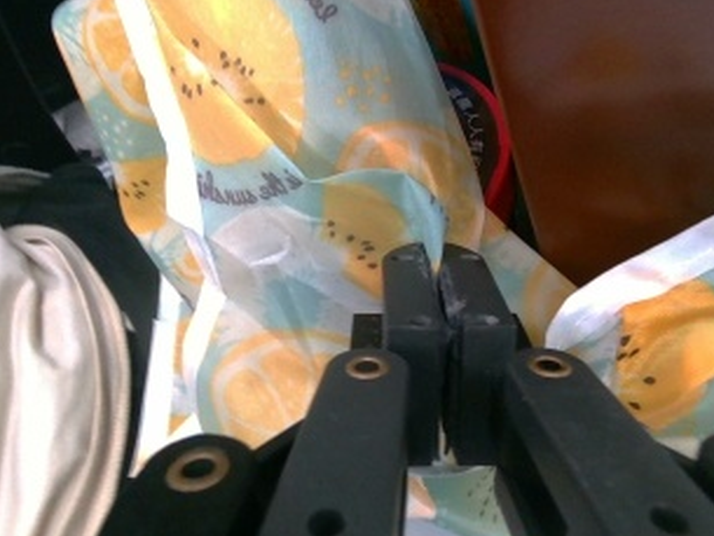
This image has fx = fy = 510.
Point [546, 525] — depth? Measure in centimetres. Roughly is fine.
Its depth is about 6 centimetres.
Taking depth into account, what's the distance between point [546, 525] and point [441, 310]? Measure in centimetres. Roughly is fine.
Around 4 centimetres, point to point.
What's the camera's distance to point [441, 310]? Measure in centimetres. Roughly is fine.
About 8 centimetres.
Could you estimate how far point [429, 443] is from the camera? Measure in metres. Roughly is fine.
The camera is 0.08 metres from point [429, 443].
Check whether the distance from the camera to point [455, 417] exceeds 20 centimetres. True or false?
False.
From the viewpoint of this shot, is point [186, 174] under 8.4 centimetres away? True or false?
False.
